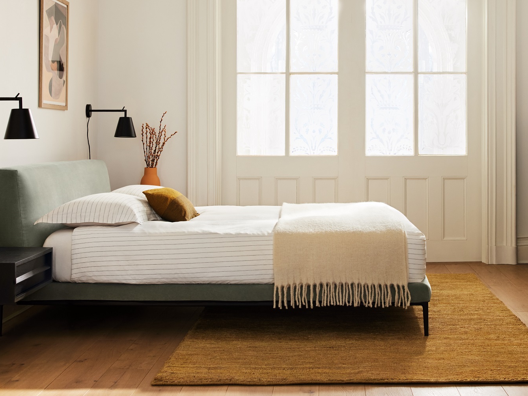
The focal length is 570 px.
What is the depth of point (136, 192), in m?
3.56
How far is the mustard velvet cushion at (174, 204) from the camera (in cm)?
332.8
